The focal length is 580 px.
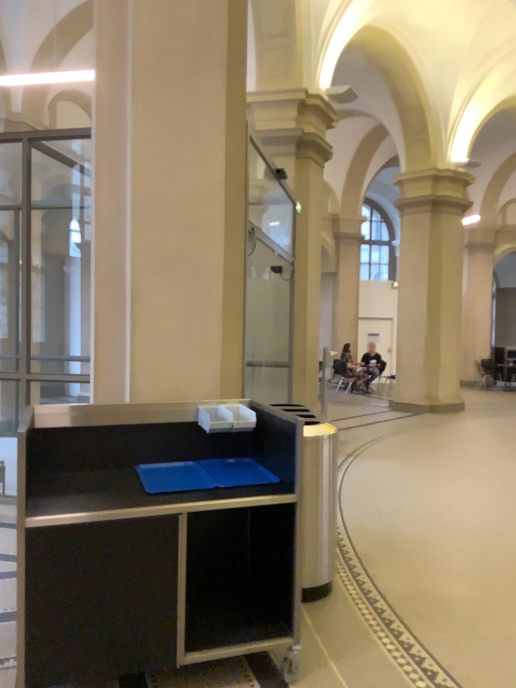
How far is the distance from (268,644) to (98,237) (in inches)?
92.2

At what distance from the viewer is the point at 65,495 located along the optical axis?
2682 millimetres

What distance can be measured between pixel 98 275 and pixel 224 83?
1392 mm

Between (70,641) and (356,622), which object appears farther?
(356,622)

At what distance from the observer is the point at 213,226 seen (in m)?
3.42

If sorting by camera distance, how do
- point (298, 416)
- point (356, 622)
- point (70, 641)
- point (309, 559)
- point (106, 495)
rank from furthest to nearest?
point (298, 416) > point (309, 559) > point (356, 622) > point (106, 495) > point (70, 641)

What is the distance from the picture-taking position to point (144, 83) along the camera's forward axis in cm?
317

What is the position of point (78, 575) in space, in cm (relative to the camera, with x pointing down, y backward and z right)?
(93, -234, -72)

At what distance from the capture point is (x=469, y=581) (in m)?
3.66

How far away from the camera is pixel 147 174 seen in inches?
126

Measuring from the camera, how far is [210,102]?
3.42 meters

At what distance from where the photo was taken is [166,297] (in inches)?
127

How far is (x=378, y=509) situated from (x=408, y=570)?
1.16 metres

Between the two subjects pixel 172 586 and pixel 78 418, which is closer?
pixel 172 586

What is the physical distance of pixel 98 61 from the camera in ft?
10.9

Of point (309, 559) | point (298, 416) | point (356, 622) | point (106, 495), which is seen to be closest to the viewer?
point (106, 495)

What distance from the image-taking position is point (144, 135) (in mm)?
3192

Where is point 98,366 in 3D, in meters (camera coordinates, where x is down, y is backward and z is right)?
(0.13, -3.40, -0.93)

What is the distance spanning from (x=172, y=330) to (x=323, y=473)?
1.20 metres

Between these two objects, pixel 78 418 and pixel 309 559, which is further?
pixel 309 559

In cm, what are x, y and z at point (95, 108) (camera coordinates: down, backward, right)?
(-136, -335, -93)

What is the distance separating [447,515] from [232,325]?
8.60 ft

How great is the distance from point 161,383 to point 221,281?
2.35 feet
